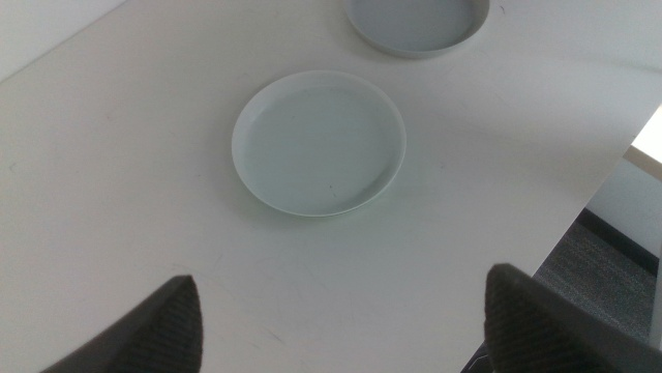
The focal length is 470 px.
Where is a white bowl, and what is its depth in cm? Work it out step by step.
Position in the image: (318, 135)
Edge pixels: (232, 144), (404, 144)
Apparent size = 404 - 232 = 172 px
Real size ~ 19.1 cm
Distance from the camera = focal length * real size / apparent size = 470 * 19.1 / 172 = 52.2 cm
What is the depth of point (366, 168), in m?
0.51
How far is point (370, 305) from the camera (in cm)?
44.5
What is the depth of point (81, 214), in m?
0.50
